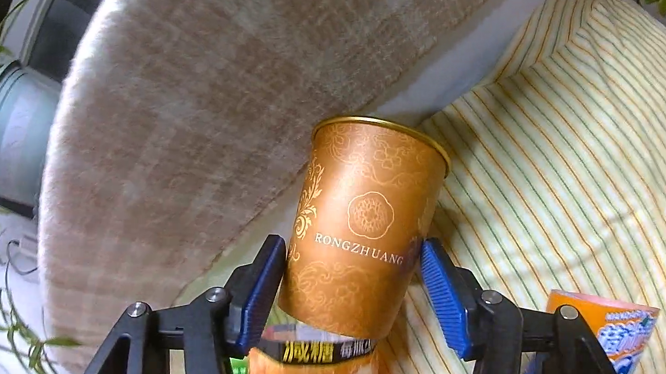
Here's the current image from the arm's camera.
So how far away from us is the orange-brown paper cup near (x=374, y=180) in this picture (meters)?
0.111 meters
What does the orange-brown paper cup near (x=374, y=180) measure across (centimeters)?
5.5 centimeters
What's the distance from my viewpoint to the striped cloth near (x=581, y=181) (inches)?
3.9 inches
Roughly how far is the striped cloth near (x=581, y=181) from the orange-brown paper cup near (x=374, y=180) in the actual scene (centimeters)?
10.0 centimeters
